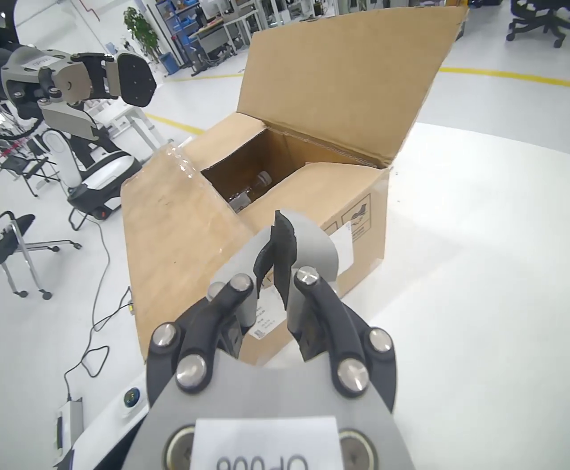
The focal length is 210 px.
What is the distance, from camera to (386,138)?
0.18 metres

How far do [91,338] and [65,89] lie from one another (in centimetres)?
146.0

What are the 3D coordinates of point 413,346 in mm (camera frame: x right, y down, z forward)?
(150, 132, 224)

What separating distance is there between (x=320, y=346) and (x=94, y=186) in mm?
2353

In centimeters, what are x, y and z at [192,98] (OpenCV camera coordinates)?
(-142.9, -216.5, 353.5)

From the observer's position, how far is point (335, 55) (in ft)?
0.70

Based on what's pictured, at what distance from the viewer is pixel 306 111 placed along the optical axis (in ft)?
0.82

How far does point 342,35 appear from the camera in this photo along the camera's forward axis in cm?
20.5

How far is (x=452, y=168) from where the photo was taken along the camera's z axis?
0.33 m

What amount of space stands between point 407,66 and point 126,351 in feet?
4.66

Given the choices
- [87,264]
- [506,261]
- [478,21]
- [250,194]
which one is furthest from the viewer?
[478,21]

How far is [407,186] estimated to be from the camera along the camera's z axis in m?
0.35

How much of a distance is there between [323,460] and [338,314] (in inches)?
1.50

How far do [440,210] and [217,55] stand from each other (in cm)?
597.5

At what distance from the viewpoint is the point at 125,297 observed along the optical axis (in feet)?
4.12

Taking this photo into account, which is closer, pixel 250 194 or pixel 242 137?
pixel 242 137

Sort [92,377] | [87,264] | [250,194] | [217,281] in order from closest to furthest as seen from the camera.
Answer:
1. [217,281]
2. [250,194]
3. [92,377]
4. [87,264]

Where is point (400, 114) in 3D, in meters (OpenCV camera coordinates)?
(0.103, -0.094, 0.172)

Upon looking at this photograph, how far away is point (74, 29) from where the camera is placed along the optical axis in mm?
4366

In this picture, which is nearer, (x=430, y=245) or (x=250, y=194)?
(x=430, y=245)

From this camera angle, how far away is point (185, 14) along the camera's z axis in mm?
4374

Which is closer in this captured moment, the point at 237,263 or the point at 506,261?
the point at 237,263

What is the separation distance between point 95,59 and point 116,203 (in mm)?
2166
